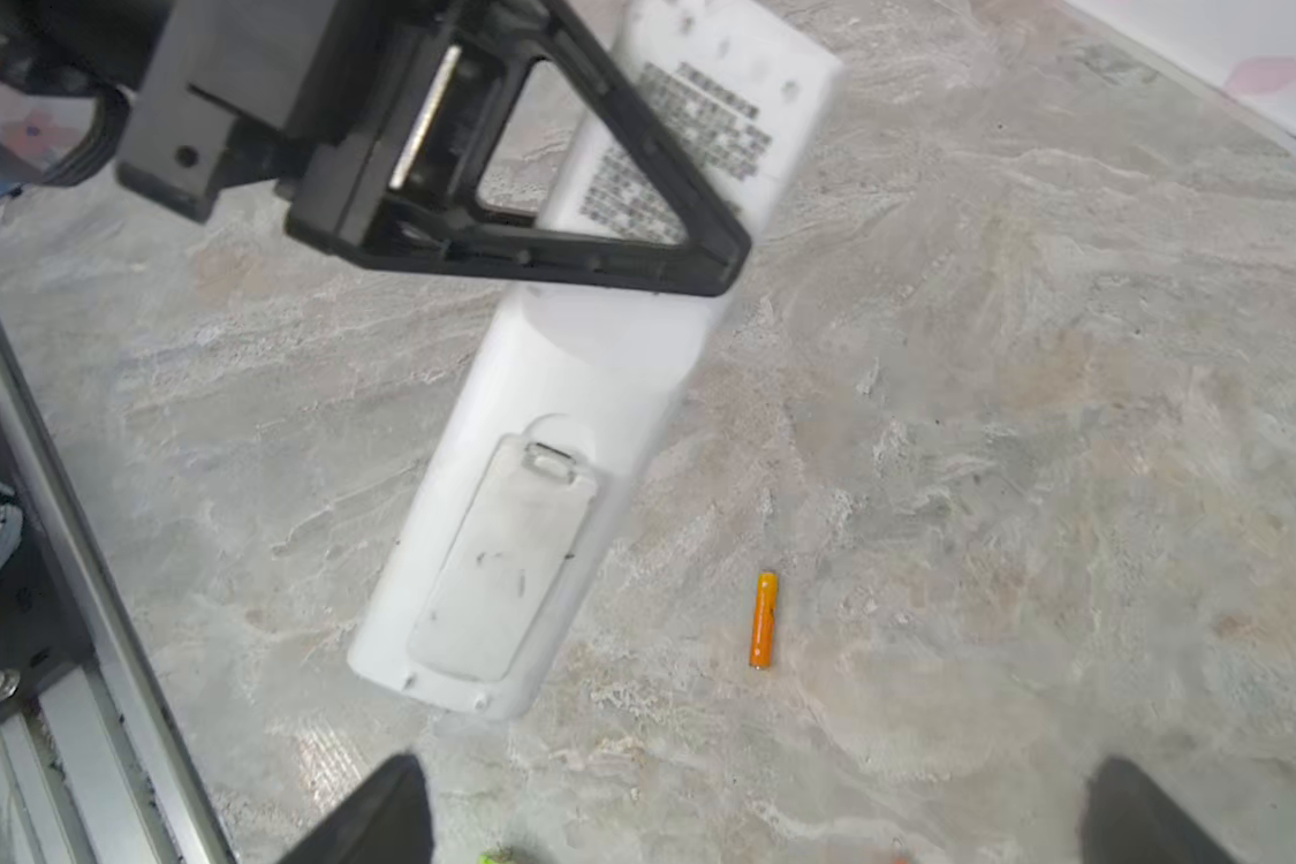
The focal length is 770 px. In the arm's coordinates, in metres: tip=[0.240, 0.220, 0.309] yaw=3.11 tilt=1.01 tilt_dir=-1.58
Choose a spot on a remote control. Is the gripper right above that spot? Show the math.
Remote control: pixel (547, 386)
Going straight down, the gripper lands at: (771, 839)
Error right in the picture ~ -0.049 m
Error up in the picture ~ 0.084 m
Picture right, in the arm's axes = (cos(yaw), sin(yaw)) = (cos(3.11), sin(3.11)) = (-1.000, 0.032)
Picture up, in the arm's axes = (-sin(yaw), cos(yaw)) = (-0.032, -1.000)
Move = error right * picture right + error up * picture up = -0.049 * (-1.000, 0.032) + 0.084 * (-0.032, -1.000) = (0.046, -0.086) m
Goal = tip + move = (0.240, 0.220) + (0.046, -0.086) = (0.286, 0.134) m
Distance to move = sqrt(0.046**2 + (-0.086)**2) = 0.098 m
Lined up (within 0.02 m)? 0.098 >= 0.02, so no
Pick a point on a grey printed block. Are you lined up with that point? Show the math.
Grey printed block: pixel (729, 134)
Going straight down, the gripper lands at: (771, 839)
Error right in the picture ~ -0.005 m
Error up in the picture ~ 0.125 m
Picture right, in the arm's axes = (cos(yaw), sin(yaw)) = (cos(3.11), sin(3.11)) = (-1.000, 0.032)
Picture up, in the arm's axes = (-sin(yaw), cos(yaw)) = (-0.032, -1.000)
Move = error right * picture right + error up * picture up = -0.005 * (-1.000, 0.032) + 0.125 * (-0.032, -1.000) = (0.001, -0.125) m
Goal = tip + move = (0.240, 0.220) + (0.001, -0.125) = (0.241, 0.095) m
Distance to move = sqrt(0.001**2 + (-0.125)**2) = 0.125 m
Lined up (within 0.02 m)? 0.125 >= 0.02, so no
